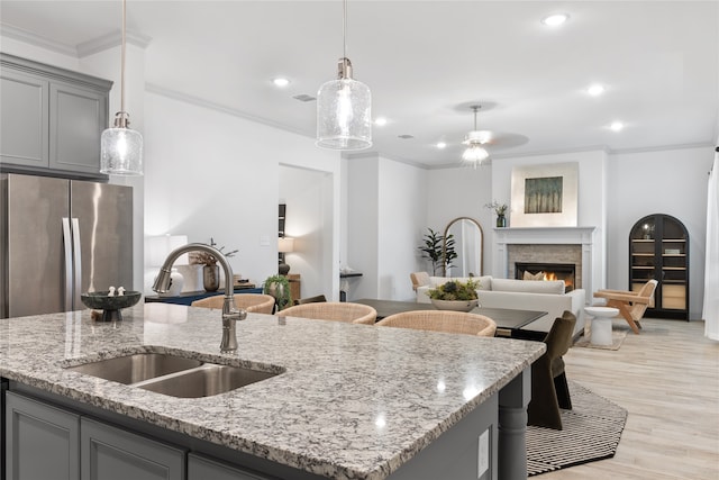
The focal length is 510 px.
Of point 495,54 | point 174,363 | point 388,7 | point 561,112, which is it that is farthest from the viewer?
point 561,112

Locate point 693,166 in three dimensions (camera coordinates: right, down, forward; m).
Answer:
(5.40, -1.18, 8.26)

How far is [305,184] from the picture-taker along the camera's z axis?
816 cm

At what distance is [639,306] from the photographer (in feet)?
23.5

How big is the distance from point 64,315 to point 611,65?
4.72m

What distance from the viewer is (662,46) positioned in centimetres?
417

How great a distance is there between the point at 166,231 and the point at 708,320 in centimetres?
655

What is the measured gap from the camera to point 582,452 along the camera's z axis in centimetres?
311

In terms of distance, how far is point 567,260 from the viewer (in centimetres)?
869

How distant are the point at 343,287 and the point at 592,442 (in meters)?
5.82

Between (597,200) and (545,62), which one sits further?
(597,200)

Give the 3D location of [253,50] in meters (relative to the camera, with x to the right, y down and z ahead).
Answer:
(-0.89, -1.60, 4.30)

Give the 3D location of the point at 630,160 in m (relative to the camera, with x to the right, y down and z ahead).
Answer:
(4.67, -1.37, 8.80)

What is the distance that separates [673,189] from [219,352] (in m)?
8.87

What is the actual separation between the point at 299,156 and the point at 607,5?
4.49m

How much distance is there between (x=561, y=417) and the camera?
3.59m

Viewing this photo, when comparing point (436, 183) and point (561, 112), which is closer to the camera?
point (561, 112)

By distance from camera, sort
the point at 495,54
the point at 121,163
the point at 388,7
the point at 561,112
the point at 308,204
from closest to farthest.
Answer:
the point at 121,163 < the point at 388,7 < the point at 495,54 < the point at 561,112 < the point at 308,204

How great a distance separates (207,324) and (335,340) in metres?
0.68

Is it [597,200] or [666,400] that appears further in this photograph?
[597,200]

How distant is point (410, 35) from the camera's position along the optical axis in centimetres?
398

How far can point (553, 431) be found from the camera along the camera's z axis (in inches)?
136

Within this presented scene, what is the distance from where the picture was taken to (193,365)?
5.66 ft
